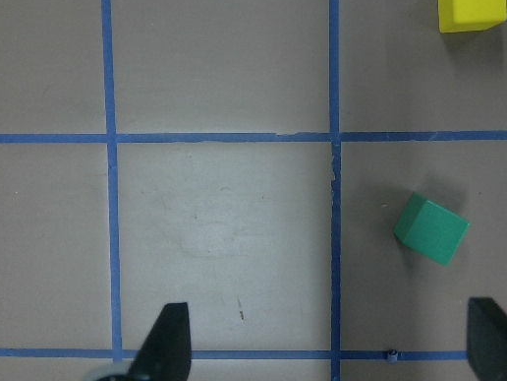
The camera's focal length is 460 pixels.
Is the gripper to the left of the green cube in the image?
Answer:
yes
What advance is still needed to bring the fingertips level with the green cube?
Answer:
~272 millimeters
